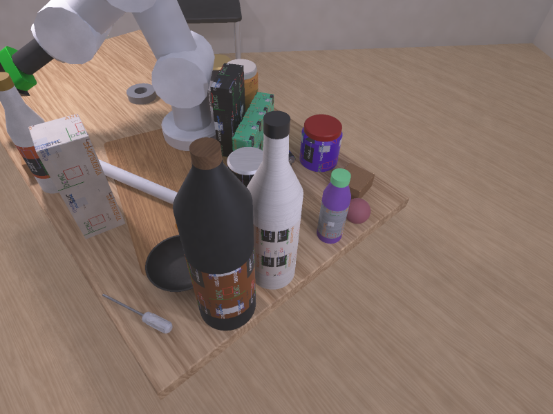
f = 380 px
(1) Depth comparison between the bottle seen at x=276, y=206 and the jar seen at x=321, y=143: which is farther?
Solution: The jar.
(2) Camera-wise, the spot at pixel x=203, y=154 or the box seen at x=228, y=104, which is closer?
Solution: The spot at pixel x=203, y=154.
(3) Am I right that the spot at pixel x=23, y=94 is closer to the camera than the ball seen at x=358, y=211, or not? Yes or no?
Solution: No.
(4) What distance separates the spot at pixel x=229, y=401 from the camera? A rough figure will do.
Solution: Approx. 127 cm.
(5) How far from the ball seen at x=358, y=211 is the jar seen at x=321, y=143? A rough figure will do.
Solution: Approx. 16 cm.
(6) Tell me the distance between the camera and the spot at pixel x=56, y=28. A rough figure will do.
Solution: Approx. 70 cm.
